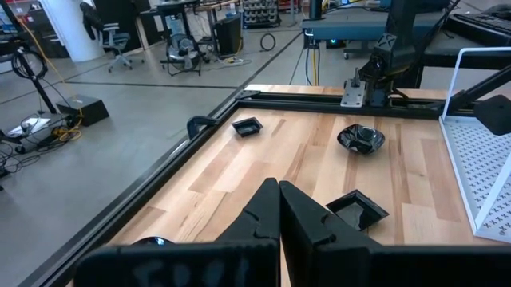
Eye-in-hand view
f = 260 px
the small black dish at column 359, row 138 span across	81 millimeters
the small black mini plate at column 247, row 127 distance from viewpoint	623 millimeters
